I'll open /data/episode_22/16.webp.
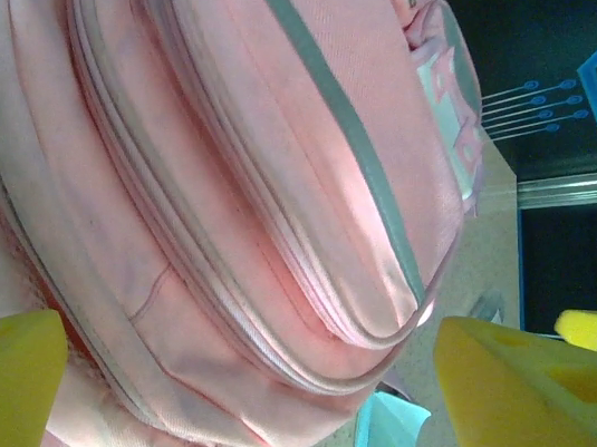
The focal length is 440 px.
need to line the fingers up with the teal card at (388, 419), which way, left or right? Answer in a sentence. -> Relative to the gripper, the teal card at (388, 419) is on the right.
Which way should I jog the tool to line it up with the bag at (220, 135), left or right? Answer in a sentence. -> Measured against the claw, the bag at (220, 135) lies left.
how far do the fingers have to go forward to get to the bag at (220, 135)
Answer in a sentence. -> The along-axis distance from the fingertips to the bag at (220, 135) works out to 0.081 m.
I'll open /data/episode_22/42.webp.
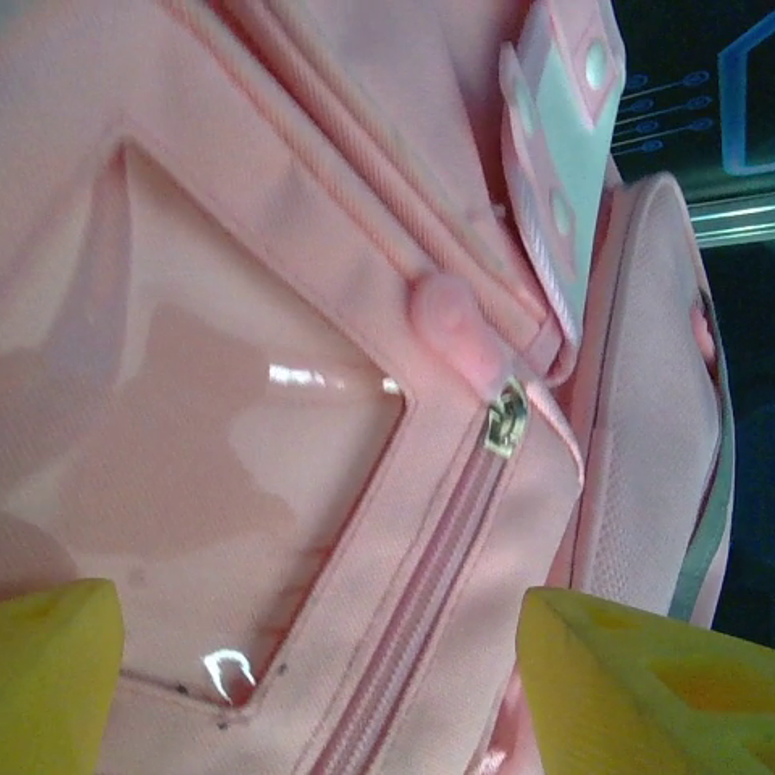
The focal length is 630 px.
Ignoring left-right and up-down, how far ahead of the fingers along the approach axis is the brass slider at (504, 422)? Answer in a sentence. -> The approach-axis offset between the TCP and the brass slider at (504, 422) is 0.054 m.
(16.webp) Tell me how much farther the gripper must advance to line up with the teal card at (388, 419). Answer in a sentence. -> The gripper's remaining advance to be level with the teal card at (388, 419) is 0.167 m.
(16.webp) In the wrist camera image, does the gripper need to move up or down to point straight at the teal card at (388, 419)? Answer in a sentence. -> To aim directly at the teal card at (388, 419), the end effector must shift, in its own camera frame, down.
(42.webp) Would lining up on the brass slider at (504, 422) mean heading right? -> yes
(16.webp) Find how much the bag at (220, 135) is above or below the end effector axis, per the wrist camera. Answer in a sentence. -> On the wrist cam picture, the bag at (220, 135) is away from where the fingers aim, vertically, by 0.015 m up.
